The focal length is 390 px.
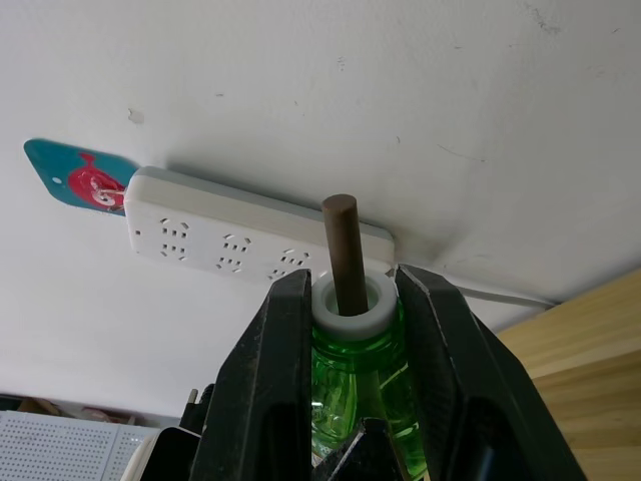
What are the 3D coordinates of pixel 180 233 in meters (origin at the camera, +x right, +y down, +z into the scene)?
(-0.097, -0.003, 0.272)

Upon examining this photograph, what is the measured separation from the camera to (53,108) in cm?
23.9

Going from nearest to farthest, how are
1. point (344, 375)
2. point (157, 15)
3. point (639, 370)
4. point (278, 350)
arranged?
point (278, 350) < point (344, 375) < point (157, 15) < point (639, 370)

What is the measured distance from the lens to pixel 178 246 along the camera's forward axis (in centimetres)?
28.3

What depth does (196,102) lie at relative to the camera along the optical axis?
22.4 cm

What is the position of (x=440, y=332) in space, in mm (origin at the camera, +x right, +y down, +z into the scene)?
(21, 16, 68)

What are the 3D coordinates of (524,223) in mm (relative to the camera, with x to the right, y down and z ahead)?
(143, -10, 273)

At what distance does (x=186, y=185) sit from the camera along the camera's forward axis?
0.802ft

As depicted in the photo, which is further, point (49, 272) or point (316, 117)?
point (49, 272)

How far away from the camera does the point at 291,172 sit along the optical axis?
263 mm

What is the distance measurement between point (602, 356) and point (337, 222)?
29.7cm

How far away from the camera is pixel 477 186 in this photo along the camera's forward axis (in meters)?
0.25

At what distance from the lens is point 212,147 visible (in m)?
0.25

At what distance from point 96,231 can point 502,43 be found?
0.34 metres

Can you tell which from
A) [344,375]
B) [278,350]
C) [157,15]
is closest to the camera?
[278,350]

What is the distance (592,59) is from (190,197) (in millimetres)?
224

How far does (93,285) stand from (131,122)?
264mm

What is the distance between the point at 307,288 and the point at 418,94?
150 millimetres

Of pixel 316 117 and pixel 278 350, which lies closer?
pixel 278 350

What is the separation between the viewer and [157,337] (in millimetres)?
539

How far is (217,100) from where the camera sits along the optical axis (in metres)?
0.22

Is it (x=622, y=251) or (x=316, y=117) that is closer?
(x=316, y=117)

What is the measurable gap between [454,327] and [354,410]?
1.35 inches
